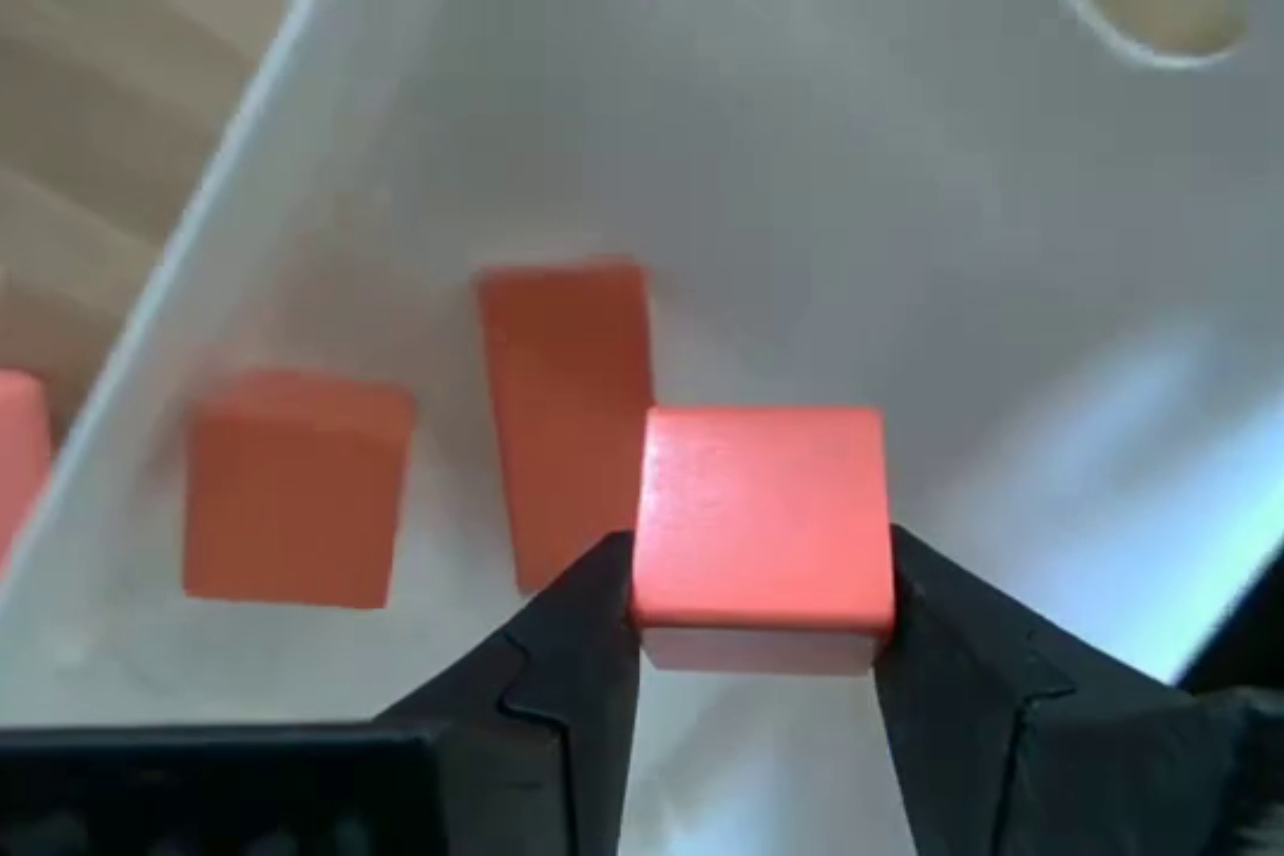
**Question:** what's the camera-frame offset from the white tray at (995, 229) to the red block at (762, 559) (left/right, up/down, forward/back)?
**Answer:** 6.2 cm left; 5.9 cm down; 8.9 cm back

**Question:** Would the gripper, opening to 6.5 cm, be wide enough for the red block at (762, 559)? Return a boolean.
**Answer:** true

